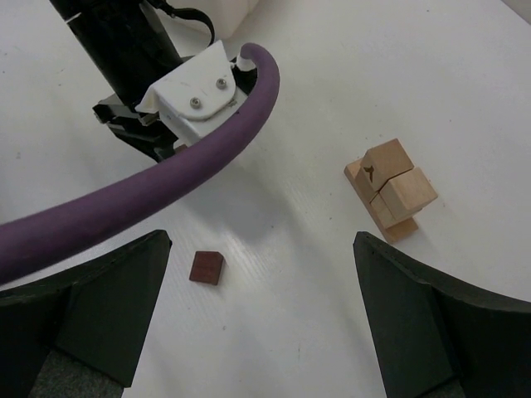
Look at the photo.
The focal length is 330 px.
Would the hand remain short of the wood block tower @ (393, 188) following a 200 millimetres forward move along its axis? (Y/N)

N.

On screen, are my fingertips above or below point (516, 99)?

Below.

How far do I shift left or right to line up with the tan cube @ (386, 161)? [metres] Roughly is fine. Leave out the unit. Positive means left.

-0.10

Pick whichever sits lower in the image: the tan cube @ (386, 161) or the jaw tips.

The jaw tips.

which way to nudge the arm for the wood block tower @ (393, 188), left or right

right

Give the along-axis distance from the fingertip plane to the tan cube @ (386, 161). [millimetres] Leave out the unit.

118

